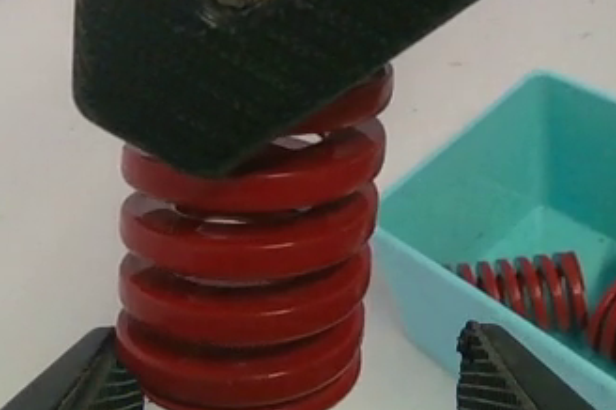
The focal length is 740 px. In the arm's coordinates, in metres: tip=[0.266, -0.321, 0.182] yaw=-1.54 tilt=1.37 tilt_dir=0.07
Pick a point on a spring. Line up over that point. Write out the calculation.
Spring: pixel (252, 264)
Spot straight below the gripper: (294, 375)
Offset right in the picture ≈ 0.001 m
Offset up in the picture ≈ -0.004 m
Picture right, in the arm's axes = (cos(yaw), sin(yaw)) = (cos(-1.54), sin(-1.54)) = (0.031, -1.000)
Picture up, in the arm's axes = (-sin(yaw), cos(yaw)) = (1.000, 0.031)
Move = offset right × picture right + offset up × picture up = 0.001 × (0.031, -1.000) + (-0.004) × (1.000, 0.031) = (-0.004, -0.001) m
Target = tip + move = (0.266, -0.321) + (-0.004, -0.001) = (0.262, -0.322) m
Distance to move = √((-0.004)² + (-0.001)²) = 0.004 m
Lined up before moving (within 0.02 m)? 0.004 < 0.02, so yes
